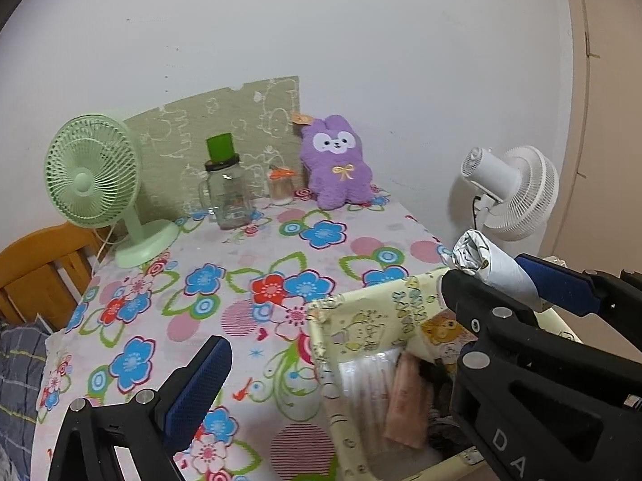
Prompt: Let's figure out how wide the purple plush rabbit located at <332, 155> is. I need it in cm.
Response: 11.6 centimeters.

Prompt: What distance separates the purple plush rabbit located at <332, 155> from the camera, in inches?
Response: 21.0 inches.

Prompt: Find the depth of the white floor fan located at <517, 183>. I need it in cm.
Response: 60.9 centimeters.

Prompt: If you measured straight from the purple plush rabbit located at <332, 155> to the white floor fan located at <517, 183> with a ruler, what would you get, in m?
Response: 0.486 meters.

